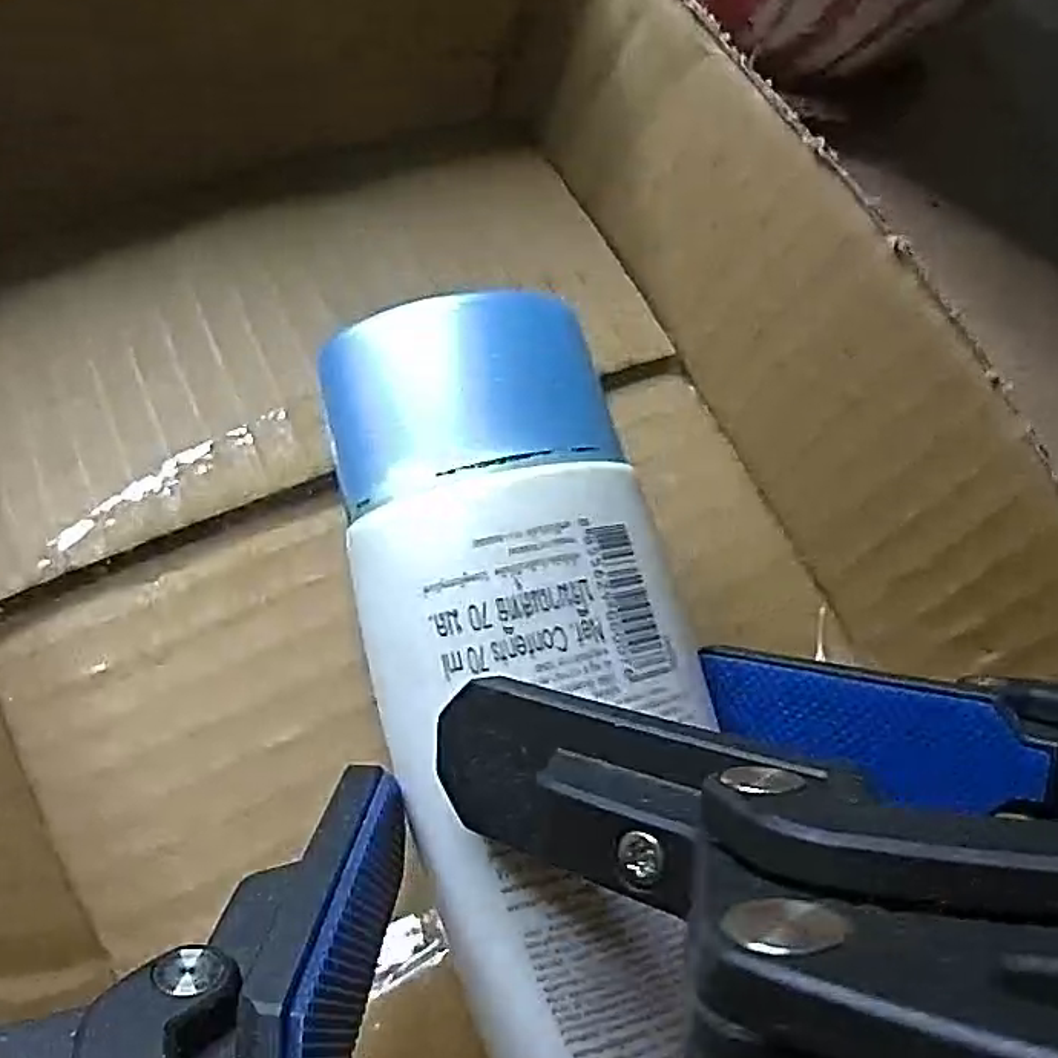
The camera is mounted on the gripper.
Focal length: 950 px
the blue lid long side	4.1 cm.
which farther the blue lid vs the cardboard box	The cardboard box.
